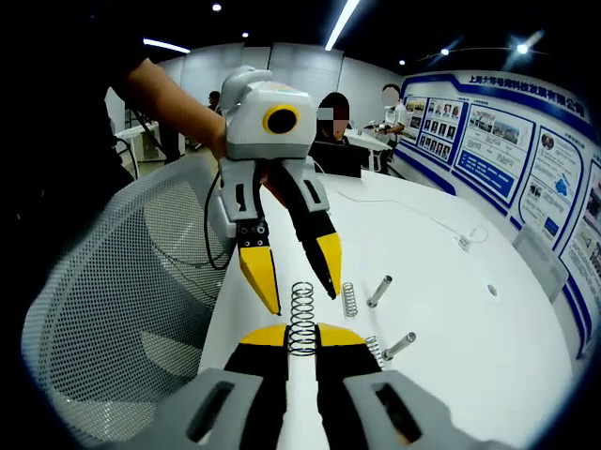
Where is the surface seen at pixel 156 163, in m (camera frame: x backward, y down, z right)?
(-2.656, -1.231, -2.645)

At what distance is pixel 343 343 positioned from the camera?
0.08 m

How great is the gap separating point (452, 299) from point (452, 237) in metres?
0.28

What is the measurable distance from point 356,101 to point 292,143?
487.3cm

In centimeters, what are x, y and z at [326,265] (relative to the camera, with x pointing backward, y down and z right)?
(-14.4, 2.5, 1.6)

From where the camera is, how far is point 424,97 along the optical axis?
261.3cm

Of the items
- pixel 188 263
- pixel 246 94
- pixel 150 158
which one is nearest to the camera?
pixel 246 94

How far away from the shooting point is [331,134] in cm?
109.6

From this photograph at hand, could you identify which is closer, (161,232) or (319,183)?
(319,183)

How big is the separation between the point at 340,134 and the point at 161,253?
45.49 inches

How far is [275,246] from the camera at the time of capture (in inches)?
13.43

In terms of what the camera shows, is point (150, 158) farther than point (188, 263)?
Yes

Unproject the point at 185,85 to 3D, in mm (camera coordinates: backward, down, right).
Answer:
(-3307, -3751, -3031)

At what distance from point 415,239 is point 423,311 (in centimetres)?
22.2

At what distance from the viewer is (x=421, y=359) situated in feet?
0.63

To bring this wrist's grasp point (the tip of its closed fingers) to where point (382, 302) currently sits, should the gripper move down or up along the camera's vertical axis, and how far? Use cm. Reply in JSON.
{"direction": "down", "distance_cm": 4.6}

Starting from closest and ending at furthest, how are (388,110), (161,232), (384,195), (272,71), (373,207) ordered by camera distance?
(161,232), (373,207), (384,195), (388,110), (272,71)

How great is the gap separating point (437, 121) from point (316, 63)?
115.26 inches

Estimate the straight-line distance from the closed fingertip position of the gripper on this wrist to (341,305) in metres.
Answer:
0.15

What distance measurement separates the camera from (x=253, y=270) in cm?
13.1

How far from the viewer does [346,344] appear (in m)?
0.08

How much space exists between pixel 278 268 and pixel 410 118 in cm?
446.3

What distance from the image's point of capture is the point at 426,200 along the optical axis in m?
0.70

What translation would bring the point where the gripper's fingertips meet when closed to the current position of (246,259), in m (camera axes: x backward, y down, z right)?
(-0.006, -0.043, -0.044)

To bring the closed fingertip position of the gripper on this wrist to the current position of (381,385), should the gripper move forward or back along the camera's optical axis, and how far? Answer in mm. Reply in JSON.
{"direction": "back", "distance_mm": 79}

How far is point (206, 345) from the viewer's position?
0.589 feet

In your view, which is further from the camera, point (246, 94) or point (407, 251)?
point (407, 251)
